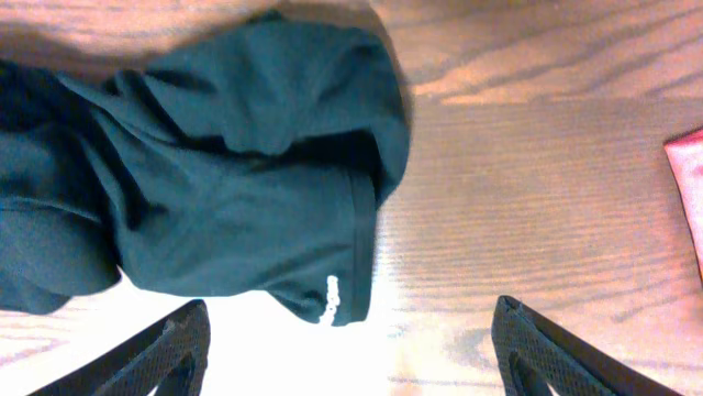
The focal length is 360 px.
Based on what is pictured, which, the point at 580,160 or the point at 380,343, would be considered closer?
the point at 580,160

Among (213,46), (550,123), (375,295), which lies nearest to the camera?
(213,46)

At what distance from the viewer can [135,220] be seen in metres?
0.245

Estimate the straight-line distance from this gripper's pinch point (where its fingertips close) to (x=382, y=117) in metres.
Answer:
0.161

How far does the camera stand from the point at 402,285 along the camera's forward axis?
0.282 m

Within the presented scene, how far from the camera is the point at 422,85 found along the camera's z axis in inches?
9.65

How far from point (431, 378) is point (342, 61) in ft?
0.869

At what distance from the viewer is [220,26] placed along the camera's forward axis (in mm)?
235

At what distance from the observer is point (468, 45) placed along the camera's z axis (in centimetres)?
23.9

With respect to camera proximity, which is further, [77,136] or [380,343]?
[380,343]

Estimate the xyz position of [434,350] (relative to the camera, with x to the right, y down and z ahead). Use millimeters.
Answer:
(72, 128, 297)

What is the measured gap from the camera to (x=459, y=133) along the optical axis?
0.253 metres

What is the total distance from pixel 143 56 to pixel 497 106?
0.245m

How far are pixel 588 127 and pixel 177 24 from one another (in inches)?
11.53

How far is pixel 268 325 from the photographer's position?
0.952 feet

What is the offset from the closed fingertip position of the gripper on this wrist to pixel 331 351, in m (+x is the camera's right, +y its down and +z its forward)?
(-0.014, 0.094, 0.202)

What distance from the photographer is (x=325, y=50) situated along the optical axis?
0.725 feet

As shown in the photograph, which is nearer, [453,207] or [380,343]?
[453,207]

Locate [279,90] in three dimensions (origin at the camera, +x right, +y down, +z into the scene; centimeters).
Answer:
(-4.3, -6.7, 22.5)

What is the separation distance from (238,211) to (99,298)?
0.149m

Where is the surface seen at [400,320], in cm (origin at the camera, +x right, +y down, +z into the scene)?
(4.2, 10.1, 29.0)

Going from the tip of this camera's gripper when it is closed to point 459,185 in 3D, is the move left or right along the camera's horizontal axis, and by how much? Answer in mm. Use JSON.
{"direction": "right", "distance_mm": 82}

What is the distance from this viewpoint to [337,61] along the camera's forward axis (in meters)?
0.221

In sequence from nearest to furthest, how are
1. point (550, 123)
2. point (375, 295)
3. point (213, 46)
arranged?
point (213, 46)
point (550, 123)
point (375, 295)

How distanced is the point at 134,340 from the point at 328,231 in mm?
176

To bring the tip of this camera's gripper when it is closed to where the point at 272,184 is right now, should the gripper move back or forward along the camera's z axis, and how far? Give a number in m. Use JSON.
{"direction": "forward", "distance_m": 0.141}

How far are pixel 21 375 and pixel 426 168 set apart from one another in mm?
377
